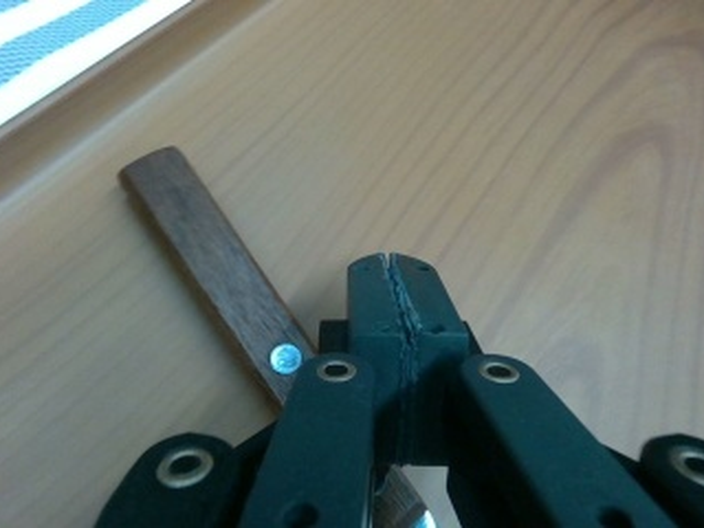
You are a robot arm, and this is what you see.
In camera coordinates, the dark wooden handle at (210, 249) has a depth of 108 millimetres.
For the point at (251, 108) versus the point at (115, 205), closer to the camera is the point at (115, 205).
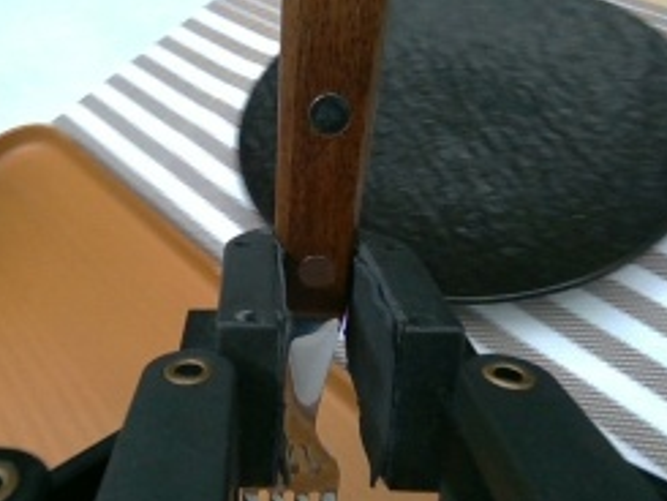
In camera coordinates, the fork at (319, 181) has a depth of 83 millimetres.
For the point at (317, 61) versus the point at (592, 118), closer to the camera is the point at (317, 61).
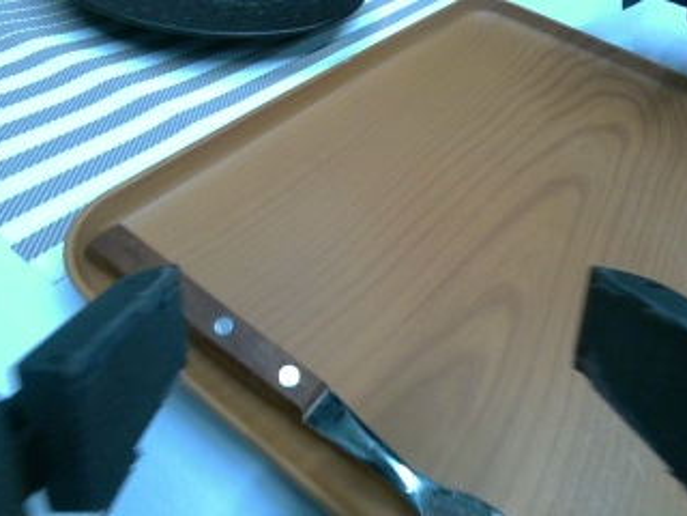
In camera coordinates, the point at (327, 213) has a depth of 204 millimetres.
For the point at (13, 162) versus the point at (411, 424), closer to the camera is the point at (411, 424).
